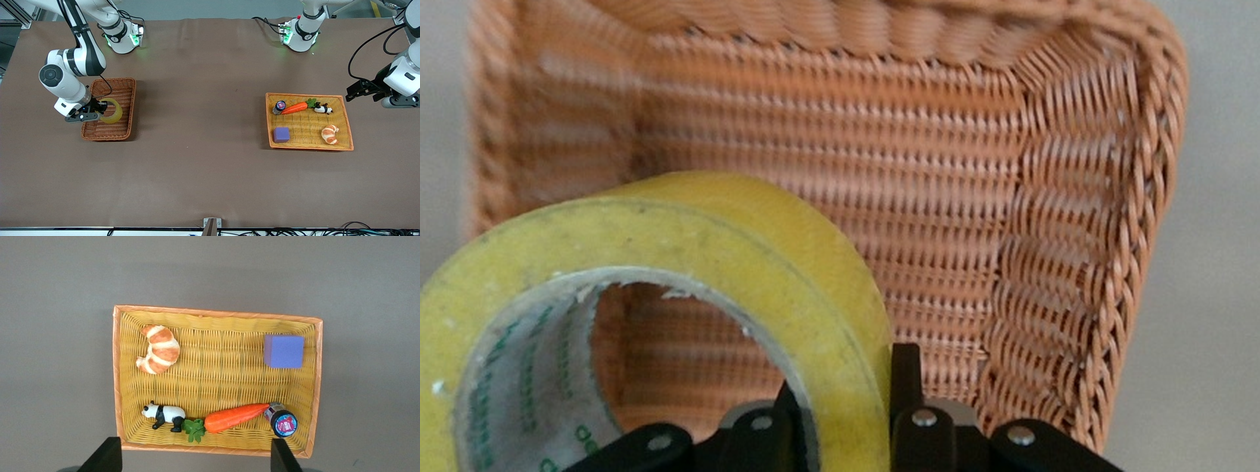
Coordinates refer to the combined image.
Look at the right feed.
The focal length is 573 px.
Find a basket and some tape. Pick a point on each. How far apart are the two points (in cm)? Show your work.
Basket: at (1068, 196), depth: about 23.1 cm
Tape: at (716, 269), depth: about 11.0 cm
Difference across the image: about 10.5 cm
Depth difference = 23.1 - 11.0 = 12.1 cm
Distance = sqrt(difference across the image^2 + depth difference^2) = sqrt(10.5^2 + 12.1^2) = 16.0 cm
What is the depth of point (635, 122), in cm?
24.2
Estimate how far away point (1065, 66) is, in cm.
22.5
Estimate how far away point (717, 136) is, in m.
0.24
